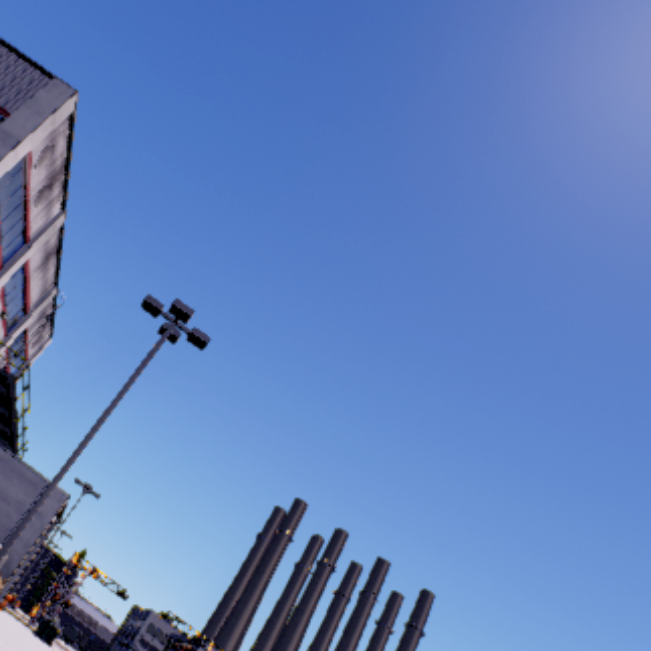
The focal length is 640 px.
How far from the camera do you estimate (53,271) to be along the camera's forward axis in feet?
108

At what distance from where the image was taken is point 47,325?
39.0 meters

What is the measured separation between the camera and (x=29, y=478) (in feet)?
77.0

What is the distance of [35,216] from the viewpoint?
25545 mm

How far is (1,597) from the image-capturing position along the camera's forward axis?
92.0 ft

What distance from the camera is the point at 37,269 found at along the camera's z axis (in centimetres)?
3009

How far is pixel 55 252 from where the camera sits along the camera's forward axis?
102 feet
